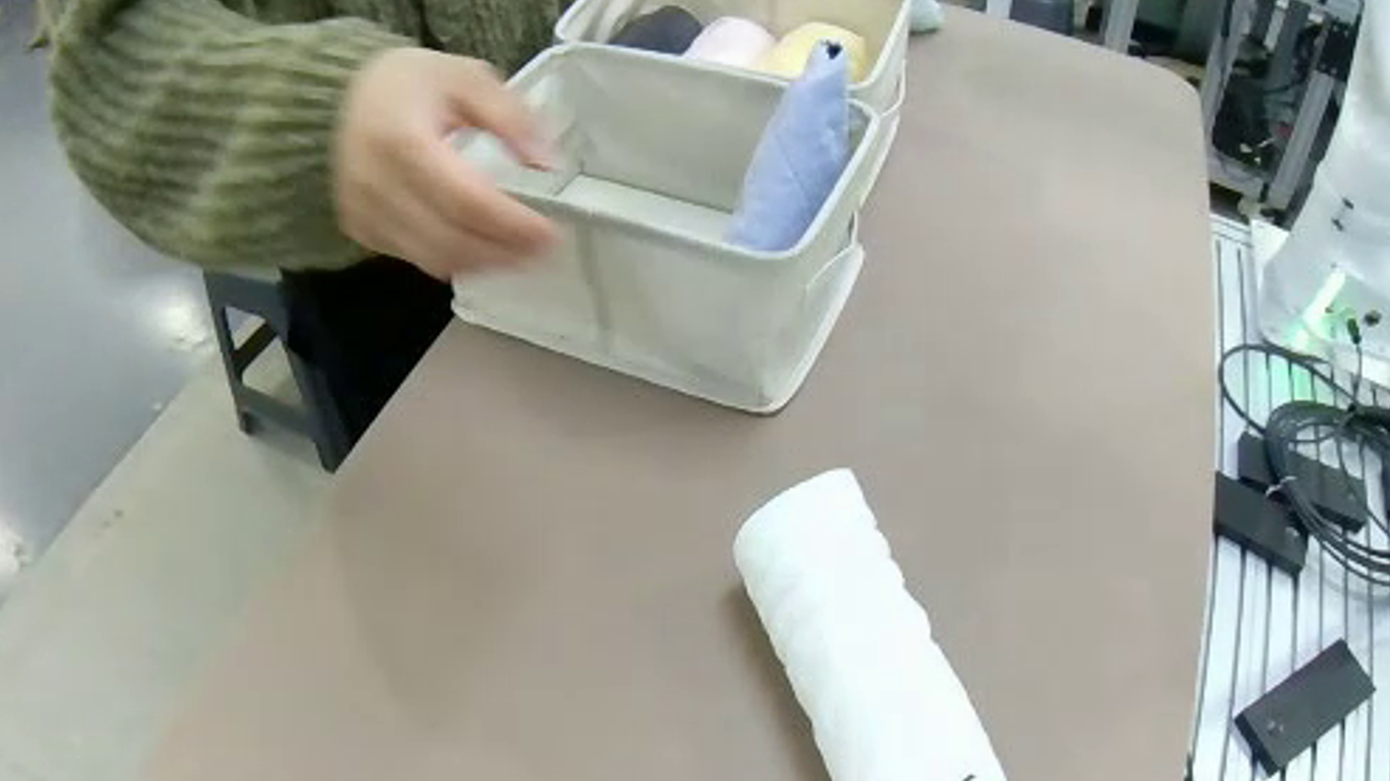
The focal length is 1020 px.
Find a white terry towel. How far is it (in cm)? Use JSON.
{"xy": [898, 731], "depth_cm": 49.2}
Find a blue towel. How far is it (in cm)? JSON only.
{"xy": [804, 145], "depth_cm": 65.8}
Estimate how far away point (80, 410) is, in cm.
204.9
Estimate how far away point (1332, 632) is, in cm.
72.0
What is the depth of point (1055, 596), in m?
0.609
